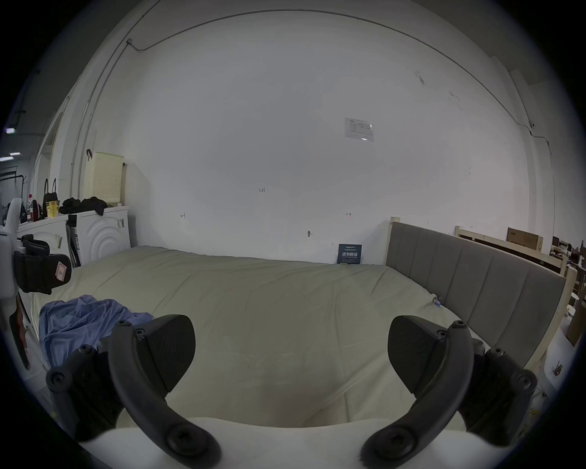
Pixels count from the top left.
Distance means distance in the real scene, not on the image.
Please estimate how far the spot at (430,146) lies from the spot at (417,138). Use a full sentence.
The 3D distance between the spot at (430,146) and the spot at (417,138) comes to 15.1 cm.
How far away from the viewer does the spot at (417,138) sit? Use a full sentence.
Looking through the camera, the spot at (417,138) is about 104.6 cm away.
Depth reading at the spot at (218,104)? Use a full sentence.
From where the picture was taken, the spot at (218,104) is about 103.8 cm away.
